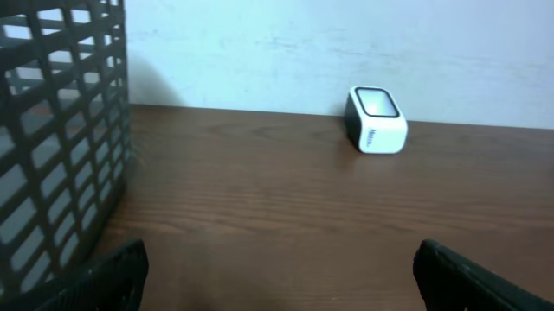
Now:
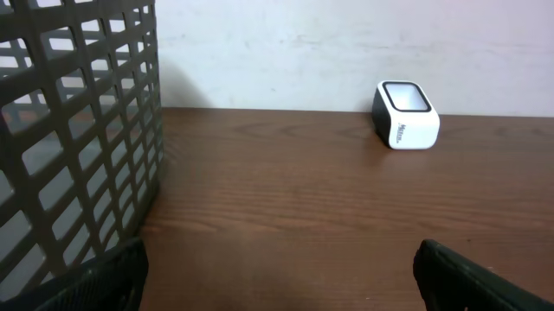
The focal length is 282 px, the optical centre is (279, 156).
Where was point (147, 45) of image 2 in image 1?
[115, 39]
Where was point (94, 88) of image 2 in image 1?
[52, 81]
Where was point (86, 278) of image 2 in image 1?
on the gripper
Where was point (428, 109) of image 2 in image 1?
[397, 115]
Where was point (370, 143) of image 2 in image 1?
[341, 147]
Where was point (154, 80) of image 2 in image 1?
[122, 76]
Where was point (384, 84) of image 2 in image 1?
[356, 89]
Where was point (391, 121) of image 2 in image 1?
[362, 125]
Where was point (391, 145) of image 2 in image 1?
[362, 149]
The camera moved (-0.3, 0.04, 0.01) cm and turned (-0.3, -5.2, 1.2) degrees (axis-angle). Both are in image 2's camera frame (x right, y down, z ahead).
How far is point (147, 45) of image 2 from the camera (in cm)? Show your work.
In image 1: (115, 39)
Lens distortion: small
Without the rotation = (115, 39) rotated by (0.3, 5.2, -1.2) degrees = (145, 46)
Parallax in x = 145 - 147 = -2 px, too small to triangulate
Depth ≈ 28.2 cm
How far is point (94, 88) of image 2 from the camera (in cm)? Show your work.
In image 1: (52, 81)
Lens distortion: small
Without the rotation = (52, 81) rotated by (0.3, 5.2, -1.2) degrees = (90, 89)
Parallax in x = 90 - 94 = -4 px, too small to triangulate
Depth ≈ 18.5 cm
